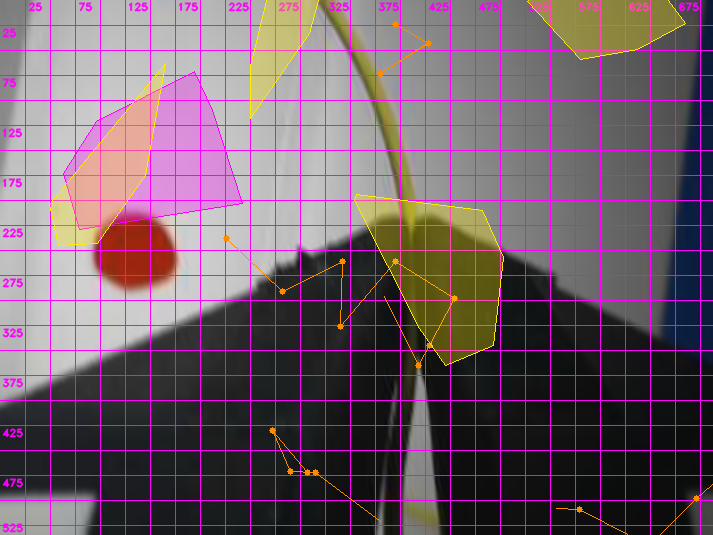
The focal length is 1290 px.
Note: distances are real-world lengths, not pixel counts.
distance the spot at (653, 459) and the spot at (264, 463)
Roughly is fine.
About 1 in.
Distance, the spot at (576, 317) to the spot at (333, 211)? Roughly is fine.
About 7 in.
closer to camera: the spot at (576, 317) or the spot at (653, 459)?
The spot at (653, 459).
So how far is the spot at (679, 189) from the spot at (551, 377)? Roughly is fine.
About 8 in.
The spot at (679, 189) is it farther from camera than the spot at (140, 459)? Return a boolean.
True
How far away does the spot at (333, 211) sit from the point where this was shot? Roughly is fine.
About 11 in.
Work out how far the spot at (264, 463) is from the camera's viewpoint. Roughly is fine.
About 3 in.
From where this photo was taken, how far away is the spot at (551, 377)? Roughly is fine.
About 4 in.
